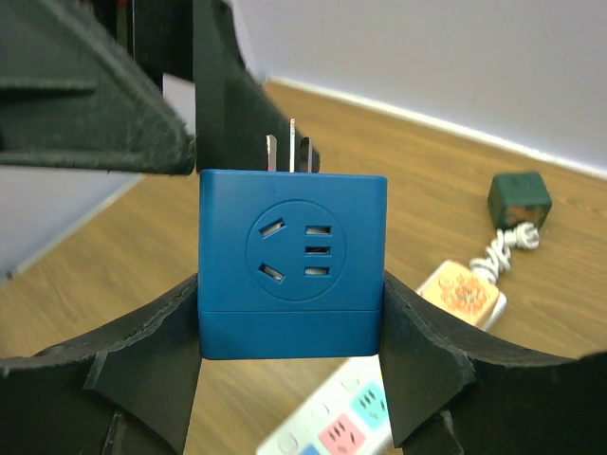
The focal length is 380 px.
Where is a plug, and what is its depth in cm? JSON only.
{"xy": [291, 256], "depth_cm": 11.5}
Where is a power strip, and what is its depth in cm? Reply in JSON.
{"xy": [342, 419], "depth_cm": 35.8}
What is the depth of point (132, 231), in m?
0.618
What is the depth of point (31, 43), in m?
0.109
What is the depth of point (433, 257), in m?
0.485
